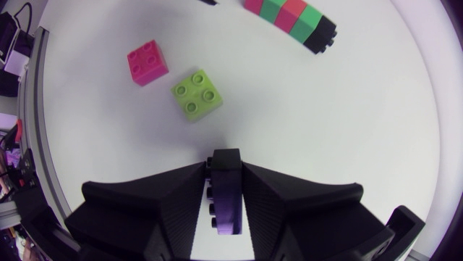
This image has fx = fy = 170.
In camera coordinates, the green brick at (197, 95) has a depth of 127 millimetres.
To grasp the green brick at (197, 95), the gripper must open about 31 millimetres.
